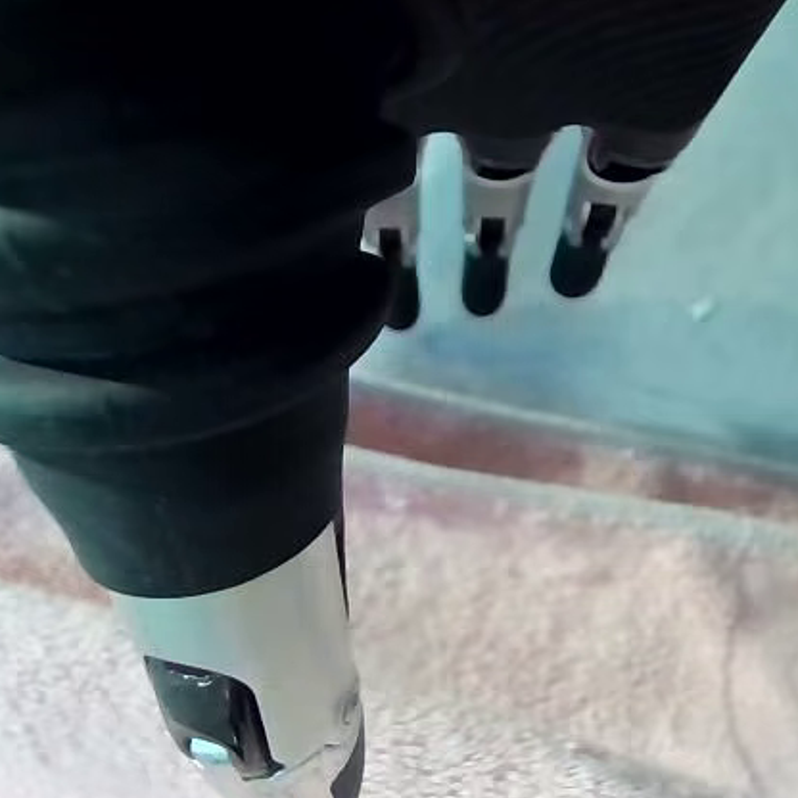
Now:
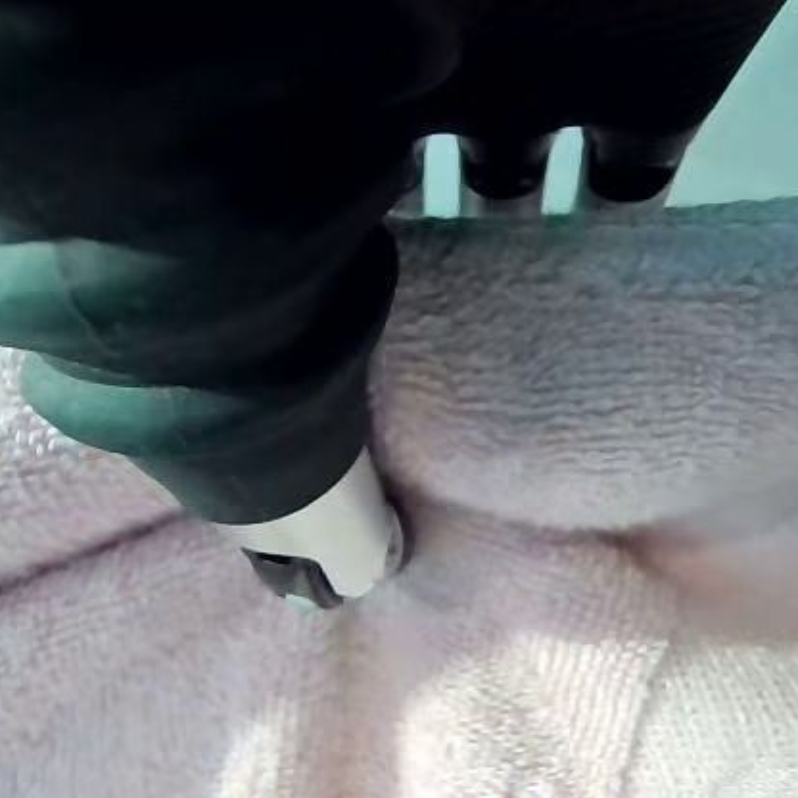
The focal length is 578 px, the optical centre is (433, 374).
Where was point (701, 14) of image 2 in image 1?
on the gripper
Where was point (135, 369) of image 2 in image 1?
on the gripper
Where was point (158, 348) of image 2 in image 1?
on the gripper
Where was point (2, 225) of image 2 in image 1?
on the gripper
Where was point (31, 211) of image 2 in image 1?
on the gripper
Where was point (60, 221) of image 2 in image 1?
on the gripper
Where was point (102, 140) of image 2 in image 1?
on the gripper
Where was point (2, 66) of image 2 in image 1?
on the gripper
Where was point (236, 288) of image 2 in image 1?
on the gripper
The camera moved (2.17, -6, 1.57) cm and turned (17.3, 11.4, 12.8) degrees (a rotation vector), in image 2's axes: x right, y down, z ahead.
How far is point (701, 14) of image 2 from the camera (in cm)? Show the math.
Same point in image 1: it moves with the camera, so can't triangulate
Depth: about 7.2 cm
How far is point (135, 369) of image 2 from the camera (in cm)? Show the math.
Same point in image 1: it moves with the camera, so can't triangulate
Depth: about 6.3 cm
